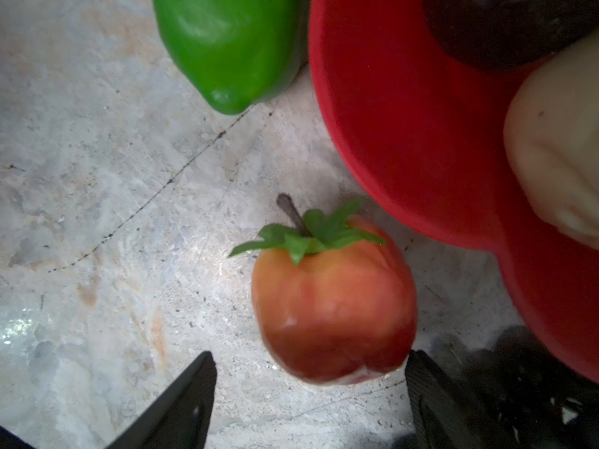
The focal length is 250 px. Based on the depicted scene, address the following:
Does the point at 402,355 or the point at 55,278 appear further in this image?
the point at 55,278

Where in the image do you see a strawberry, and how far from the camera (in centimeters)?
(333, 307), 7.6 centimeters

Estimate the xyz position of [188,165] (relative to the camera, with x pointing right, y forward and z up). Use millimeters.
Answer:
(-53, 123, 27)

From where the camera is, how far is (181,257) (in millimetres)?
129

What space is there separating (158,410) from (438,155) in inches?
4.13

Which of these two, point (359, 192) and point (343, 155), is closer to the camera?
point (343, 155)

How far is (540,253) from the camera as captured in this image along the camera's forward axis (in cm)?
7.5

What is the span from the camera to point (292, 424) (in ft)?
0.440

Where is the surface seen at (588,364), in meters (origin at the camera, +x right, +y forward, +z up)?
(0.078, 0.065, -0.035)

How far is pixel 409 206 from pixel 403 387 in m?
0.103

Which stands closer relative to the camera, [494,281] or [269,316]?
[269,316]

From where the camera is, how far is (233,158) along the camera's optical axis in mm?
121

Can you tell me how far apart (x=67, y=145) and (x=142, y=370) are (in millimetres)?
114

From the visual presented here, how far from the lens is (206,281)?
0.130 metres

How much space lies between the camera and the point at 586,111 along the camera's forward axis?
0.061 meters

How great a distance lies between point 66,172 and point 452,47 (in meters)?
0.178

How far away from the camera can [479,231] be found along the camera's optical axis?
0.066m

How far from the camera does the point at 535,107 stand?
2.93 inches
